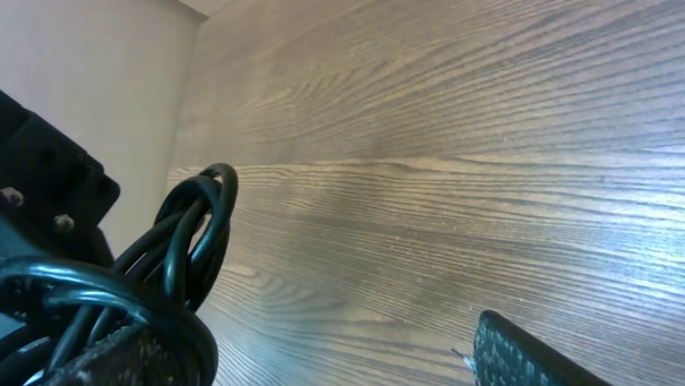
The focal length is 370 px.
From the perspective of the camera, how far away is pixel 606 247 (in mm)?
254

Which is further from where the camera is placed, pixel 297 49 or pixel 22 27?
pixel 22 27

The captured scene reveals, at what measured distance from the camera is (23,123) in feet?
0.45

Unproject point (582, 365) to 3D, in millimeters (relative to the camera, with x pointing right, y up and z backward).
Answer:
(164, -117, -252)

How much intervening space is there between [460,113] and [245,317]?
16.25 inches

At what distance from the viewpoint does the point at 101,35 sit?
2.574 ft

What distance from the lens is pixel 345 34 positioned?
0.50 metres

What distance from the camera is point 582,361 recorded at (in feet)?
0.83

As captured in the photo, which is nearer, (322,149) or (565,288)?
(565,288)

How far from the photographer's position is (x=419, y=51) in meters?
0.40

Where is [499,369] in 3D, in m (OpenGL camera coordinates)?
(0.035, -0.040, -0.083)

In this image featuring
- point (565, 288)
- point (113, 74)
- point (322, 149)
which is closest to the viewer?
point (565, 288)

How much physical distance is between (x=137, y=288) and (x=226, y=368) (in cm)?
54.5

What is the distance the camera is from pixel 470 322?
0.31m

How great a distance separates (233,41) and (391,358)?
0.68 metres

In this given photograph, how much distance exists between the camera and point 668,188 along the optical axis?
23.7 centimetres

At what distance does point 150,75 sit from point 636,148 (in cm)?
92.8

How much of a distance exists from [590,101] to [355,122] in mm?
245

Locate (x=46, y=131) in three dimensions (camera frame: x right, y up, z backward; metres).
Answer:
(-0.119, 0.024, -0.144)

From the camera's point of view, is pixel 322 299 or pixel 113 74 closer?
pixel 322 299

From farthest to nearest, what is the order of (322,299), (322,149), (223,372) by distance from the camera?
(223,372) → (322,149) → (322,299)

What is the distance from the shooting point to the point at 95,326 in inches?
3.62

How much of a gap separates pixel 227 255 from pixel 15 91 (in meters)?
0.54
